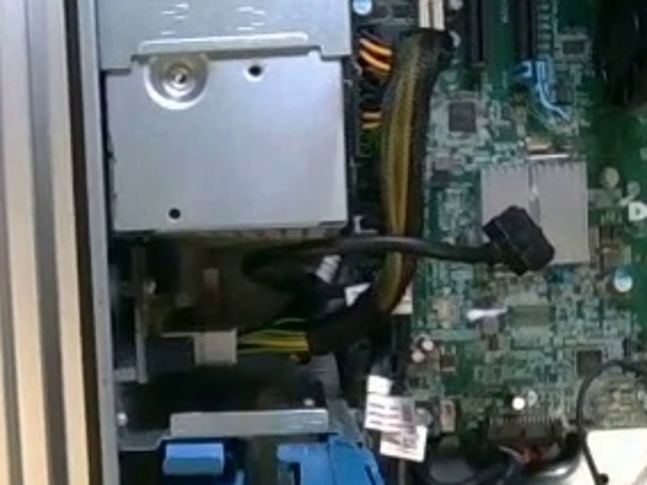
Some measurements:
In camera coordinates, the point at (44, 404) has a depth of 40.2 centimetres.
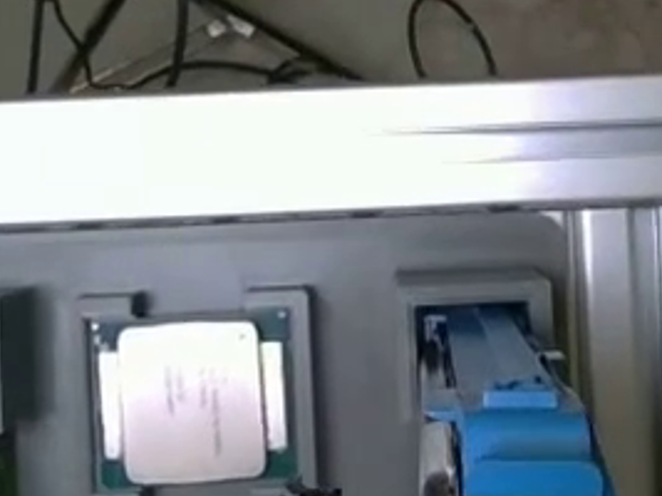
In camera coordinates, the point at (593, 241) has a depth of 27.4 centimetres.
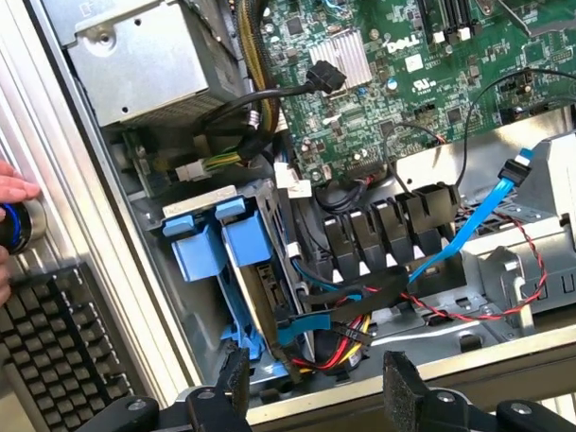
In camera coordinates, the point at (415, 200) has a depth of 26.9 centimetres.
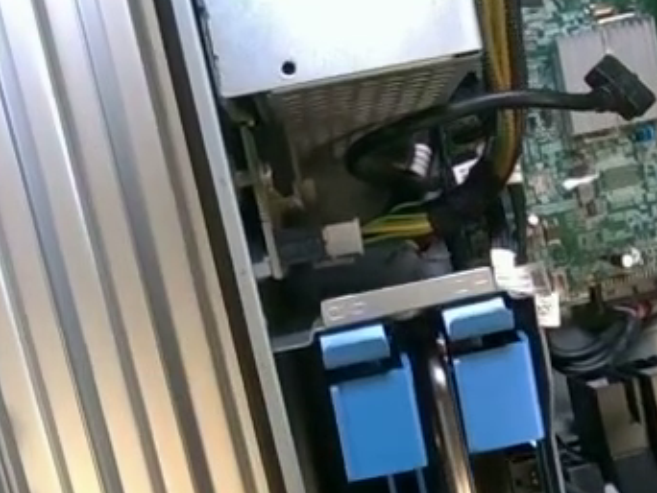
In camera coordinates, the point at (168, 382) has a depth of 35.1 centimetres.
